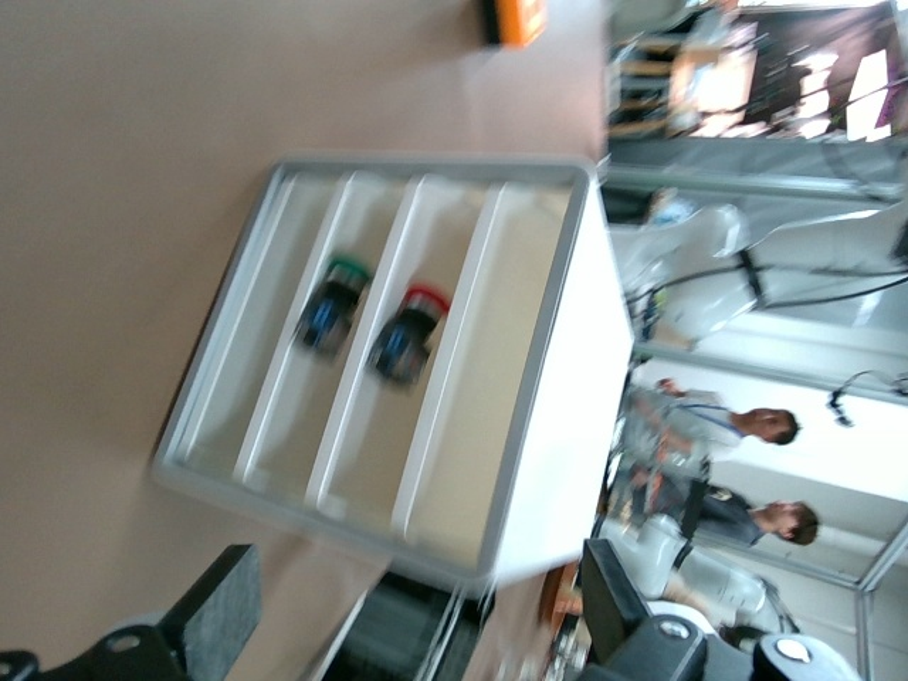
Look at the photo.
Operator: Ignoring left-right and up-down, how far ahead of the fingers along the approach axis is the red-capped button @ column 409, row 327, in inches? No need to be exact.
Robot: approximately 10 inches
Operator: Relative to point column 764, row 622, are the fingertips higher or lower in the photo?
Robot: higher
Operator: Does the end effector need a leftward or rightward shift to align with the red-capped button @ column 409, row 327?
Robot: left
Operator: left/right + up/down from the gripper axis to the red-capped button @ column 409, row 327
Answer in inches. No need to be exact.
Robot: left 1 inch, then up 2 inches
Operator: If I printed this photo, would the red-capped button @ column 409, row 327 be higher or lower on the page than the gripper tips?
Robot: higher
